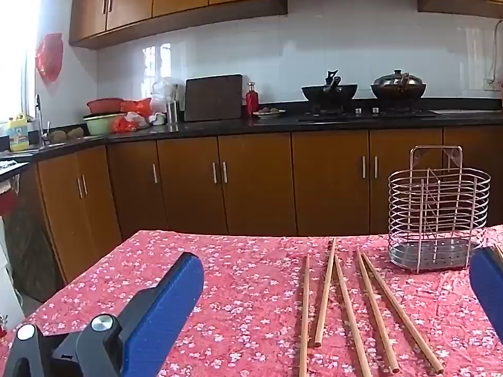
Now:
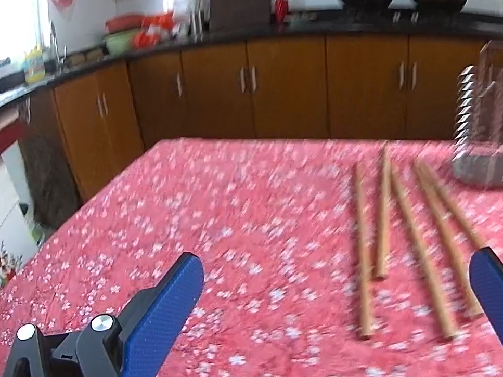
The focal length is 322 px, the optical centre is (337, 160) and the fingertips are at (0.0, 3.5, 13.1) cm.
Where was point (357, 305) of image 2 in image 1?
[296, 365]
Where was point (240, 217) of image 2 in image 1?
[208, 298]
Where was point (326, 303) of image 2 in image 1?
[272, 363]
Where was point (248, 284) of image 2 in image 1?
[213, 348]
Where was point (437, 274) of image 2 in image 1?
[364, 342]
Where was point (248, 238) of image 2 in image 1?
[214, 315]
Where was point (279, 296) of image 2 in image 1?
[236, 357]
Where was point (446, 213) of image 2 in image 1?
[378, 294]
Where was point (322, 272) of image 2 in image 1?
[271, 341]
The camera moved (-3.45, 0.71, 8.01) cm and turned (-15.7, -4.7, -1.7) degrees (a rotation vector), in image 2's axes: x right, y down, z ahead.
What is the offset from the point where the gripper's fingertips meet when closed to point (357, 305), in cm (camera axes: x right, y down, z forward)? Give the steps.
Match in image 1: (296, 365)
Lens distortion: too large to triangulate
Estimated depth ≈ 22.2 cm
Right of the camera ≈ 1.5 cm
Down from the camera ≈ 10.8 cm
Offset = (right, down, depth) - fingertips = (1.5, 10.8, 22.2) - (0.0, 3.5, 13.1) = (1.5, 7.3, 9.1) cm
Is that point where the fingertips would close? no
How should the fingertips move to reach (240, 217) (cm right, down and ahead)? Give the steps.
Match in image 1: (208, 298)
Lens distortion: too large to triangulate
Estimated depth ≈ 32.9 cm
Right of the camera ≈ -10.3 cm
Down from the camera ≈ 6.0 cm
Offset = (right, down, depth) - fingertips = (-10.3, 6.0, 32.9) - (0.0, 3.5, 13.1) = (-10.3, 2.5, 19.8) cm
Is that point where the fingertips would close? no
